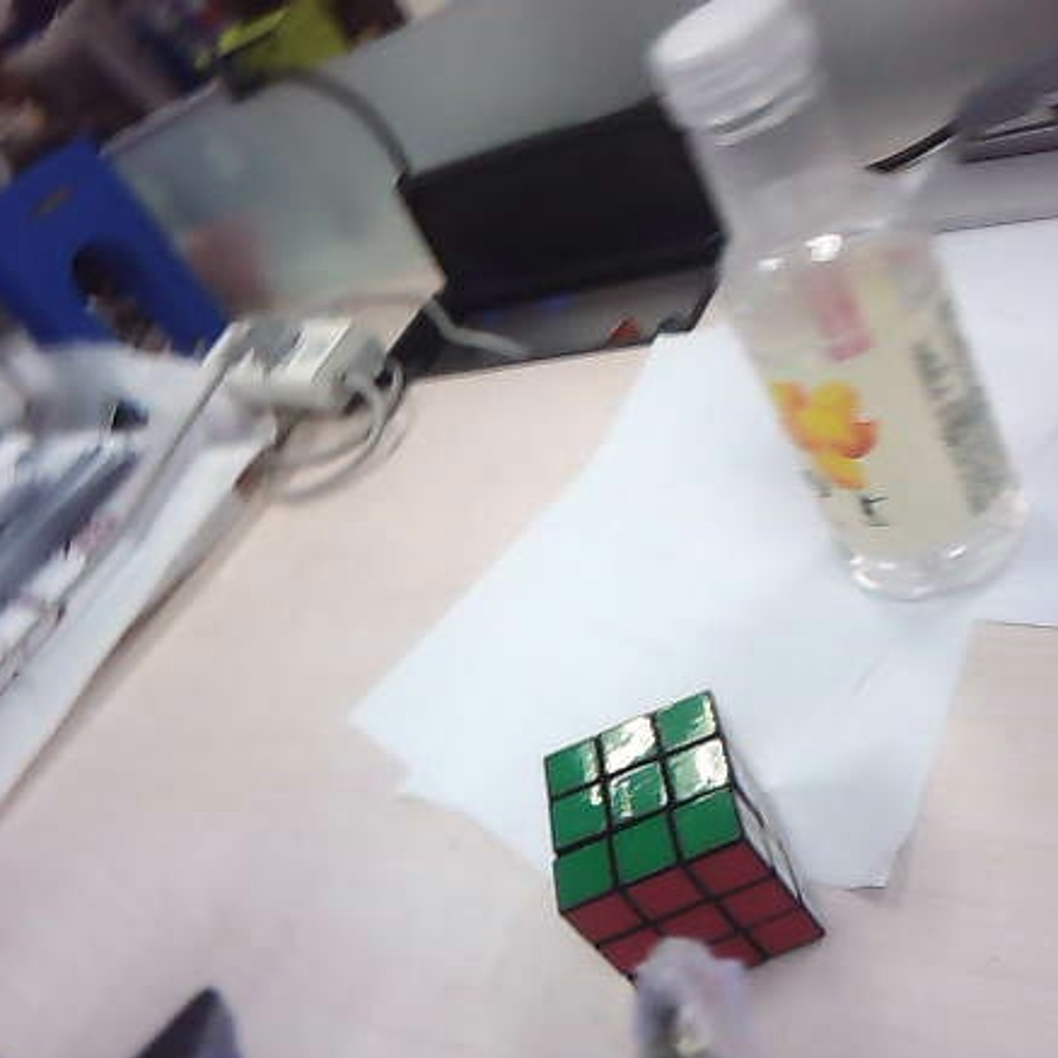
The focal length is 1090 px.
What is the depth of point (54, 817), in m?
0.575
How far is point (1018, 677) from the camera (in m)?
0.350
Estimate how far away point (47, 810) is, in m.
0.582
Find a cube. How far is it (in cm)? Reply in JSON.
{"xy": [670, 851], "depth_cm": 29.7}
